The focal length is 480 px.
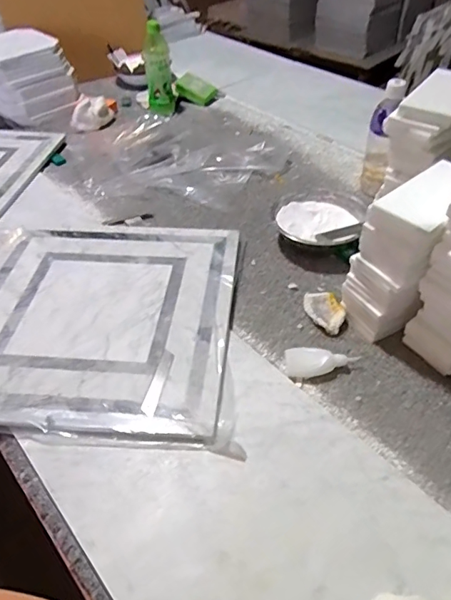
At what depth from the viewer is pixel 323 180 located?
1003 millimetres

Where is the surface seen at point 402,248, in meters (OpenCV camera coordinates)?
(0.208, -0.061, 0.564)

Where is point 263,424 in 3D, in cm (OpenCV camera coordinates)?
(4.6, 15.2, 58.4)

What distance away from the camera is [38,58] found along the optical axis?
119.4cm

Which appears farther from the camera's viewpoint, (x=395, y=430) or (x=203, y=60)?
(x=203, y=60)

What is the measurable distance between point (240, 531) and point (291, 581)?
66mm

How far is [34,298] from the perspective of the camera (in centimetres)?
73.4

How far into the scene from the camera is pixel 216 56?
4.951 ft

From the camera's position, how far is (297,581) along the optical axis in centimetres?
45.5

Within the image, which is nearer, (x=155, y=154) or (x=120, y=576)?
(x=120, y=576)

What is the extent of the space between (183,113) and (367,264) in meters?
0.830

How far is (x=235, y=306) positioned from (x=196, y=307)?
0.063 m

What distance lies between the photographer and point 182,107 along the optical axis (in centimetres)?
127.6

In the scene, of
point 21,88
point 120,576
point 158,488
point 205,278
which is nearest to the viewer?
point 120,576

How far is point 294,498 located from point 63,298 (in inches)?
17.53

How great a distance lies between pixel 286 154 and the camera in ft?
3.487

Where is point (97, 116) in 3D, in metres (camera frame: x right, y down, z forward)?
(-0.319, -0.458, 1.194)

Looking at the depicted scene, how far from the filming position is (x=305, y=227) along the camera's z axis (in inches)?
32.95

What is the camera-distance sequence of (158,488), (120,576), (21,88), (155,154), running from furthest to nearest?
(21,88), (155,154), (158,488), (120,576)

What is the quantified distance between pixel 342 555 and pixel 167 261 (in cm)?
49.9

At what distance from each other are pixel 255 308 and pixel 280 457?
25.4cm

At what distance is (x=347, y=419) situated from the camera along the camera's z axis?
59.1cm

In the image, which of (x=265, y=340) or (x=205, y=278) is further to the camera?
(x=205, y=278)
